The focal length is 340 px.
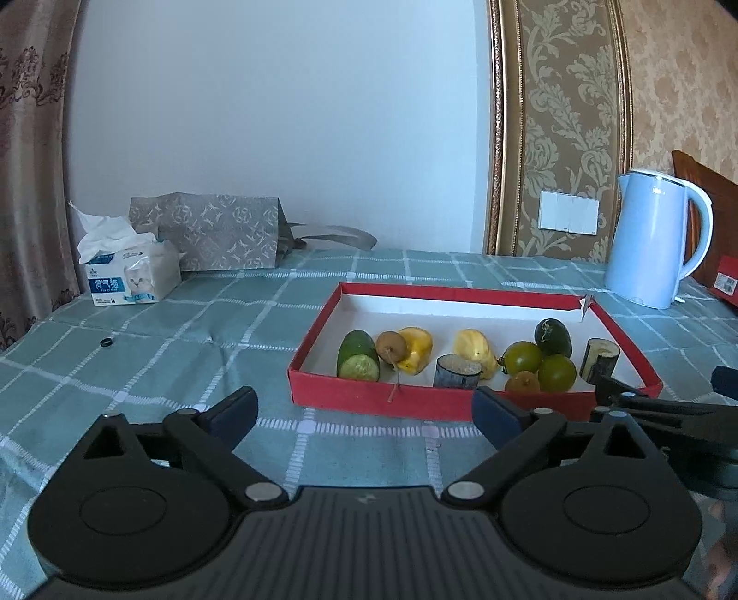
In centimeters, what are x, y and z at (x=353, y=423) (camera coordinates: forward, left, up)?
(24.5, 0.9, -8.5)

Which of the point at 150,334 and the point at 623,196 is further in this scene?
the point at 623,196

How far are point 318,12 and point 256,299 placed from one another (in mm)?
740

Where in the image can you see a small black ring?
(107, 342)

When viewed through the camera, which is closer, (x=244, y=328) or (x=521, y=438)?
(x=521, y=438)

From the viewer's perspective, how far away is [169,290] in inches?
18.34

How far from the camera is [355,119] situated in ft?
2.403

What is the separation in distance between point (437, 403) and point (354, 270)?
1.173 ft

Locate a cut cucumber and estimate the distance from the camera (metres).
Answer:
(358, 358), 0.265 metres

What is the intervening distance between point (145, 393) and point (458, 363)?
0.271 meters

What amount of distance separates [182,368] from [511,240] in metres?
0.704

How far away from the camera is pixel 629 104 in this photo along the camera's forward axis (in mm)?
574

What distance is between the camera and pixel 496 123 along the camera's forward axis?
631 mm

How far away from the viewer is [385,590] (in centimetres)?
3.7

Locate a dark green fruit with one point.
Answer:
[552,337]

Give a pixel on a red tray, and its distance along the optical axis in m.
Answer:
(369, 398), 0.241 m

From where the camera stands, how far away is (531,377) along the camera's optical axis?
24.9 cm

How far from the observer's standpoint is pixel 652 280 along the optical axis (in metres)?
0.442

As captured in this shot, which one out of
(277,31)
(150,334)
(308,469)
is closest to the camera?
(308,469)

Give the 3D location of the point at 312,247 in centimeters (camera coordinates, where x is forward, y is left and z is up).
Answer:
(69.6, 10.9, 12.5)

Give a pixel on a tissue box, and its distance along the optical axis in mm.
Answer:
[132, 273], 404 mm

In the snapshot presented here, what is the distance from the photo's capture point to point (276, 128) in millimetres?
741

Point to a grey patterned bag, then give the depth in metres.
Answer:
[208,236], 0.528 metres
